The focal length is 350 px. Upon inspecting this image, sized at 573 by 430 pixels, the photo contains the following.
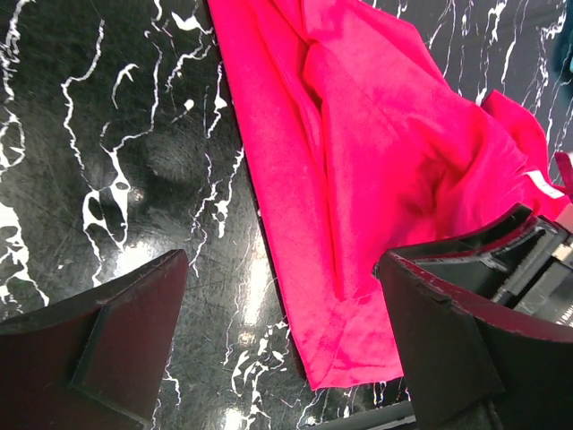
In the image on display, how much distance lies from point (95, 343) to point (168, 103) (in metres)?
0.170

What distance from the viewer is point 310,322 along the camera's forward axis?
0.964 feet

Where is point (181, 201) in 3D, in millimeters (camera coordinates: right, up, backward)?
(-70, 11, -229)

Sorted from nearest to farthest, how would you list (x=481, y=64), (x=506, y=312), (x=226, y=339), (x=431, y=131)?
(x=506, y=312) < (x=226, y=339) < (x=431, y=131) < (x=481, y=64)

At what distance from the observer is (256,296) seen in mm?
273

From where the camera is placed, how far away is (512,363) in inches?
2.51

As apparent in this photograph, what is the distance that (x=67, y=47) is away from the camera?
183 millimetres

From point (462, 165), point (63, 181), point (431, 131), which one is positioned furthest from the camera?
point (462, 165)

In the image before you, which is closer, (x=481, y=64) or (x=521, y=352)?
(x=521, y=352)

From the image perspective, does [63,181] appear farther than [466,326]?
Yes

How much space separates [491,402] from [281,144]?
208mm

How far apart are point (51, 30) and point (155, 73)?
0.173 ft

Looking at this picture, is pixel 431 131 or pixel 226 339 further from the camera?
pixel 431 131

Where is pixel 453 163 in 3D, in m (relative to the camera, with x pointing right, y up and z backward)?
(0.149, 0.049, -0.313)

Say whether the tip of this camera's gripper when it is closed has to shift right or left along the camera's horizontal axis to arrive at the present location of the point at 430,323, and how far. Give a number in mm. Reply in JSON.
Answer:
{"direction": "right", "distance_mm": 43}

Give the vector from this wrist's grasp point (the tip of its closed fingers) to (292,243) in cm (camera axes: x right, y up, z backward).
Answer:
(0.5, 0.0, -12.4)

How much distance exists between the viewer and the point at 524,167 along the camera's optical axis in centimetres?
35.4

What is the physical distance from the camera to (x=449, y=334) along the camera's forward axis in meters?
0.088

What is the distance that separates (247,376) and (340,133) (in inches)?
8.11

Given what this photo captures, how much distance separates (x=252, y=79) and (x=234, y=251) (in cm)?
12.0

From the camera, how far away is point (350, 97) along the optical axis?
0.256 m

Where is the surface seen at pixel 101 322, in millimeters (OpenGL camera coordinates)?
(-45, -25, -83)

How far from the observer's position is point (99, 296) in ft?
0.307

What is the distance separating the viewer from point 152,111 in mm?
211

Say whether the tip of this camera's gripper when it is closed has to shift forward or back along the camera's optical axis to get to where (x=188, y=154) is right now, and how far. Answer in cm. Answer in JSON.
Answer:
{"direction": "forward", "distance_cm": 7.7}

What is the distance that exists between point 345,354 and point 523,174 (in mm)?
257

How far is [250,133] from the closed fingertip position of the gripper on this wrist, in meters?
0.122
